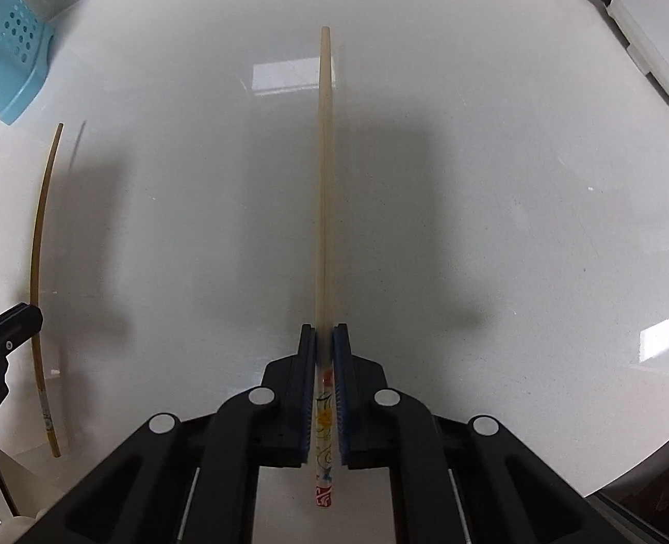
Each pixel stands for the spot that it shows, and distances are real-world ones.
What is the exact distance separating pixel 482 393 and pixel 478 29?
0.767 ft

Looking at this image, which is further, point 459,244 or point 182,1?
point 182,1

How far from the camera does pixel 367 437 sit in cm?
7.2

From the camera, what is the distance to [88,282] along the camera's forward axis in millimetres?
155

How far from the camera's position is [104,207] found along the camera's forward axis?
6.24 inches

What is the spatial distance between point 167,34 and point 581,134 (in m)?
0.309

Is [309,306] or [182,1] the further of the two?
[182,1]

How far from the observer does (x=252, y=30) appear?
0.164 meters

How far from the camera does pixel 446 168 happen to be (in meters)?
0.152

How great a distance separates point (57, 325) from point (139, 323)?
8.1 centimetres

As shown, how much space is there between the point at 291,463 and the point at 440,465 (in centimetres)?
3.7

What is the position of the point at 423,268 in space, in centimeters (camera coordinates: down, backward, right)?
(-0.2, -14.9, 4.3)

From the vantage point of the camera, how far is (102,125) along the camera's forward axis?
16.4 cm

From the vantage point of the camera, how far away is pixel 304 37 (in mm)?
161

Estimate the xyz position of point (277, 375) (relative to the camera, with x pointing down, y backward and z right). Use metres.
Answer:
(0.032, -0.095, -0.018)

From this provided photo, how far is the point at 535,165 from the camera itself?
0.492ft

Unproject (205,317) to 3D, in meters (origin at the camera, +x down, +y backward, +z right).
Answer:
(0.023, -0.151, -0.065)

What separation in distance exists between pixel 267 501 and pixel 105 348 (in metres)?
0.130

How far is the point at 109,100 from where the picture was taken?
6.51 inches

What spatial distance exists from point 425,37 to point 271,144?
4.93 inches
